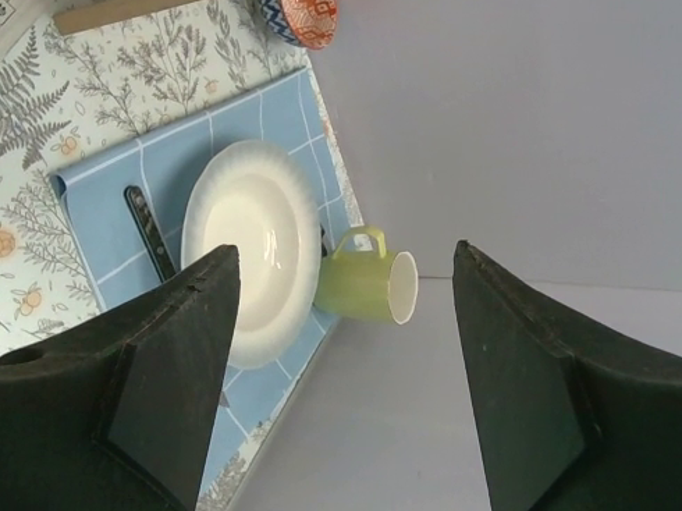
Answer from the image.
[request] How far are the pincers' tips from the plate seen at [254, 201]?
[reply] I'd put it at 405 millimeters.
